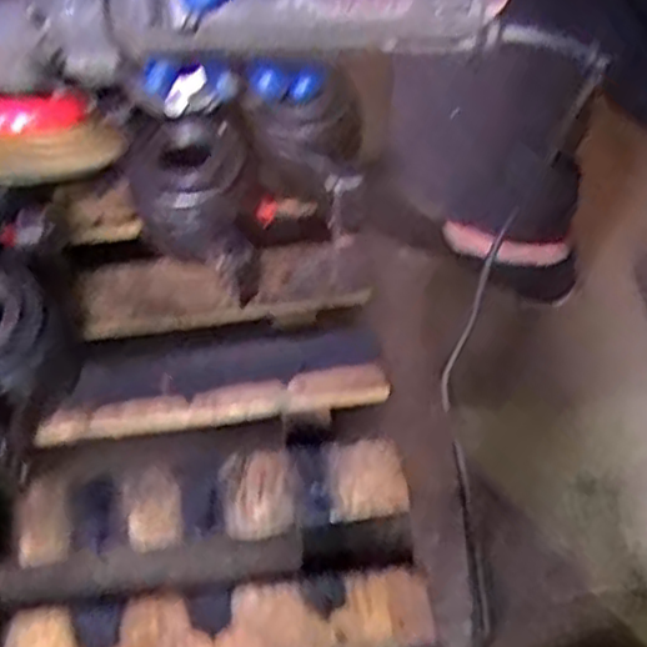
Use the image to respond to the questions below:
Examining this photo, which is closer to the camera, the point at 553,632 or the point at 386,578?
the point at 386,578

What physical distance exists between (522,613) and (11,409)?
450 mm

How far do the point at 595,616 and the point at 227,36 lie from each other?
56.8cm

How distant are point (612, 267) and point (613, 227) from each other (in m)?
0.046

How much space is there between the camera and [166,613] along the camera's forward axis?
61.4 cm

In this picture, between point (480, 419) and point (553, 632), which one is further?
point (480, 419)

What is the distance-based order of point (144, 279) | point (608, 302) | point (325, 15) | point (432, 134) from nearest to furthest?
point (325, 15) < point (432, 134) < point (144, 279) < point (608, 302)

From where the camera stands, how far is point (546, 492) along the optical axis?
772 millimetres

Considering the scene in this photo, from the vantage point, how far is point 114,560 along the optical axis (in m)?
0.712

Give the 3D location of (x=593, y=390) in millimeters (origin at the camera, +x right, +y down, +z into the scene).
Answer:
(261, 65, 825)

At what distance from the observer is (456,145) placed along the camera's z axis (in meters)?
0.709

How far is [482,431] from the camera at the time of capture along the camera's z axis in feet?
2.584

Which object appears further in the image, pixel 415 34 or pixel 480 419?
pixel 480 419

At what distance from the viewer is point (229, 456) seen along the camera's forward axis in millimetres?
679

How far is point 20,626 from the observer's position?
613 mm

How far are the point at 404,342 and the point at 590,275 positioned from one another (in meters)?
0.222

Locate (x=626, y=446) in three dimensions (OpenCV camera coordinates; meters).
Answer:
(0.281, 0.114, 0.794)

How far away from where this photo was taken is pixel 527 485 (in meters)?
0.773

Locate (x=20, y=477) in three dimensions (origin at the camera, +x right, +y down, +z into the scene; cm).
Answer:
(-23.7, 12.1, 65.7)

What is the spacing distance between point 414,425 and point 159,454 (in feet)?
0.739

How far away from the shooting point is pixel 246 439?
698 mm

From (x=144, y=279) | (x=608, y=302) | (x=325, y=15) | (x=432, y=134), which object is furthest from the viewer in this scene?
(x=608, y=302)

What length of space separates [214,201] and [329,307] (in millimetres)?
142
